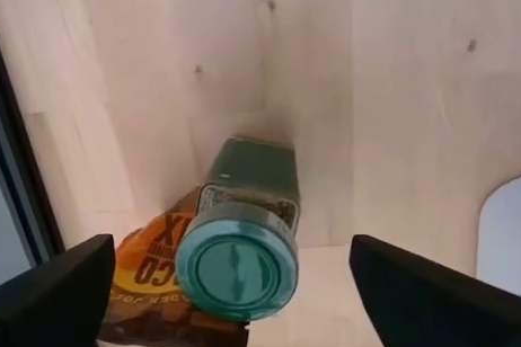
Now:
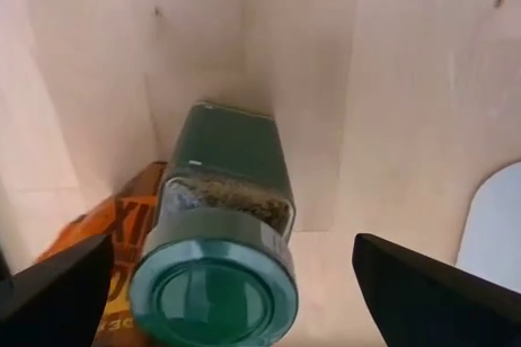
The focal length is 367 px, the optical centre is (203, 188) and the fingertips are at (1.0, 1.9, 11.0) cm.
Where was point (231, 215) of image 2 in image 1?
[248, 206]
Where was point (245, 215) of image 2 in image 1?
[258, 207]
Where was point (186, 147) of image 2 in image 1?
[219, 166]
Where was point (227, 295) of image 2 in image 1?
[246, 264]
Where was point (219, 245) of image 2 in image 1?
[239, 224]
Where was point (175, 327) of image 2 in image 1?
[208, 289]
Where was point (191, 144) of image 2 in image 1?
[222, 164]
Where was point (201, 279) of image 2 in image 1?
[226, 250]
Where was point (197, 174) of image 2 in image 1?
[225, 183]
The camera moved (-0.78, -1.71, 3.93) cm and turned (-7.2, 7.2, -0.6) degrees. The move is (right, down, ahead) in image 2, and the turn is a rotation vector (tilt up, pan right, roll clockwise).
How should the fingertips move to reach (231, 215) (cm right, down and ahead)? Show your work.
In image 1: (248, 206)
Lens distortion: small
Corrected for the turn = (248, 206) rotated by (7.2, -7.2, 0.6) degrees = (202, 160)
Parallax in y = 160 - 215 = -55 px
Pixels from centre = 160 - 188 = -28 px
Depth = (focal length * move down - pixels from centre * move ahead) / parallax = (367 * (-1.71) - (-28) * 3.93) / (-55) = (-627.57 - (-110.04)) / (-55) = -517.53 / (-55) = 9.4 cm
Right of the camera = (x - centre x) * depth / focal length = (231 - 203) * 9.4 / 367 = 0.7 cm
Down from the camera = (y - centre y) * depth / focal length = (215 - 188) * 9.4 / 367 = 0.7 cm
Offset = (right, down, depth) - fingertips = (0.7, 0.7, 9.4) - (1.0, 1.9, 11.0) = (-0.3, -1.2, -1.6) cm
Between the fingers? maybe
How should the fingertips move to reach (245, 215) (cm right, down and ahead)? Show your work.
In image 1: (258, 207)
Lens distortion: small
Corrected for the turn = (258, 207) rotated by (7.2, -7.2, 0.6) degrees = (212, 161)
Parallax in y = 161 - 215 = -54 px
Pixels from centre = 161 - 188 = -27 px
Depth = (focal length * move down - pixels from centre * move ahead) / parallax = (367 * (-1.71) - (-27) * 3.93) / (-54) = (-627.57 - (-106.11)) / (-54) = -521.46 / (-54) = 9.7 cm
Right of the camera = (x - centre x) * depth / focal length = (245 - 203) * 9.7 / 367 = 1.1 cm
Down from the camera = (y - centre y) * depth / focal length = (215 - 188) * 9.7 / 367 = 0.7 cm
Offset = (right, down, depth) - fingertips = (1.1, 0.7, 9.7) - (1.0, 1.9, 11.0) = (0.1, -1.2, -1.3) cm
Between the fingers? maybe
